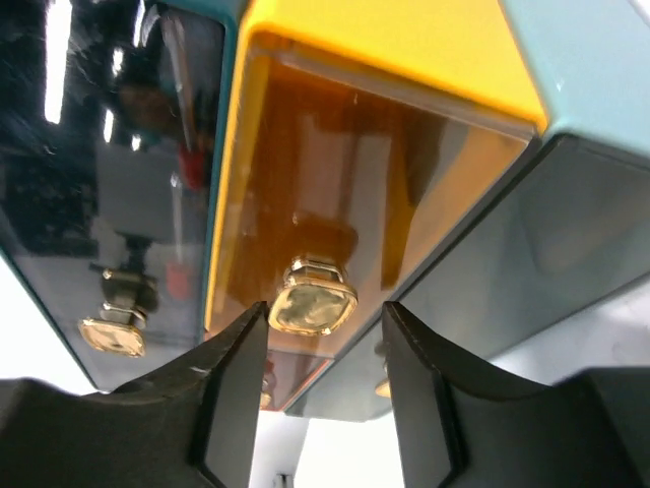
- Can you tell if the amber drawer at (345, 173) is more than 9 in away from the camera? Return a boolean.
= False
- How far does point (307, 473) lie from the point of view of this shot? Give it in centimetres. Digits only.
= 52.1
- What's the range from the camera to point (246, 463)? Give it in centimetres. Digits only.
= 10.7
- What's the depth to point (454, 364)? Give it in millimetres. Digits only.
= 85
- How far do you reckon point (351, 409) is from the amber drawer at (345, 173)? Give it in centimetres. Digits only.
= 25.2
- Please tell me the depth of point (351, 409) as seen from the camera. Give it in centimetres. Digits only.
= 30.8
